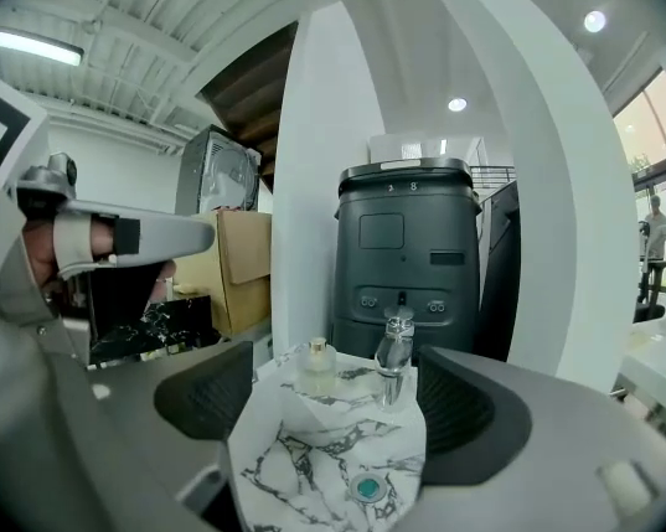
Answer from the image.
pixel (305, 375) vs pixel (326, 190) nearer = Pixel (305, 375).
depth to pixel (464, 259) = 54 centimetres.
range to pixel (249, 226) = 66 centimetres.
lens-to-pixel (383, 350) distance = 26 centimetres.
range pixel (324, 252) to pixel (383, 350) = 73 centimetres.
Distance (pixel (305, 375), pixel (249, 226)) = 56 centimetres.
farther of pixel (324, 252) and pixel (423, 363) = Pixel (324, 252).
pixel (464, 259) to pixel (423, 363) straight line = 60 centimetres.
